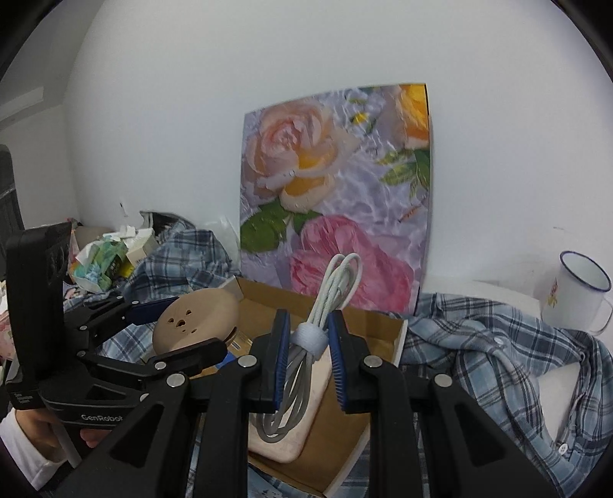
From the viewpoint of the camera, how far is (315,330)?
0.117 m

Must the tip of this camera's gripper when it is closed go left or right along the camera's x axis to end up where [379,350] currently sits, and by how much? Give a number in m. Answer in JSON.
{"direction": "right", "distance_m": 0.079}

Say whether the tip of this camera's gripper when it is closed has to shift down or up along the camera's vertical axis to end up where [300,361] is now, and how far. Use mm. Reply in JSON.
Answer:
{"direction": "down", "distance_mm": 18}

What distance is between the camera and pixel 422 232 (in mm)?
247

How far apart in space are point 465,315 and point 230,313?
262mm

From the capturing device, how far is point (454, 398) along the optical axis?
5.4cm

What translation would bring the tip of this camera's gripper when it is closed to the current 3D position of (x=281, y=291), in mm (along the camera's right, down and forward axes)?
(-32, 8, 165)

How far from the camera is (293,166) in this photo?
322mm

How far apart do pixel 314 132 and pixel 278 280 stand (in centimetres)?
23.1

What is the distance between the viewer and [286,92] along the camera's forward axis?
32.8cm

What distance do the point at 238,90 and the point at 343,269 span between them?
425 millimetres

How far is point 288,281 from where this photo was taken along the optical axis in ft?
1.190

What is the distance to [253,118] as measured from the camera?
13.65 inches

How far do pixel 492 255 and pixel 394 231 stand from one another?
202 millimetres

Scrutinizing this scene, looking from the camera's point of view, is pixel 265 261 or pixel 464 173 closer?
pixel 464 173

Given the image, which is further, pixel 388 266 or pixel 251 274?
pixel 251 274

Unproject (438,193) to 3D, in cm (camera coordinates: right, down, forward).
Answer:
(19.7, -9.3, 30.1)

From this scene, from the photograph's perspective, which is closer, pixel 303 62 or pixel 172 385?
pixel 172 385

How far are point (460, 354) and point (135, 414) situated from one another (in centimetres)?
24.4

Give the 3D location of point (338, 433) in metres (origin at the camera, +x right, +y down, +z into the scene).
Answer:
(0.028, 0.155, 0.161)

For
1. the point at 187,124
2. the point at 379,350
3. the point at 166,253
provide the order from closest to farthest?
the point at 379,350, the point at 166,253, the point at 187,124

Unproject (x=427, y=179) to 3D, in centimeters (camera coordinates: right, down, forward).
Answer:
(13.8, -8.6, 23.2)

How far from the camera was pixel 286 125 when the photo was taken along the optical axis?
1.034 feet

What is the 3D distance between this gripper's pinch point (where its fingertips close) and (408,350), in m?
0.160

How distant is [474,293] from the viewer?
0.299 meters

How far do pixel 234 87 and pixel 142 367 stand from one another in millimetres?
474

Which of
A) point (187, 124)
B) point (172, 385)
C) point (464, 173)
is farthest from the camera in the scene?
point (187, 124)
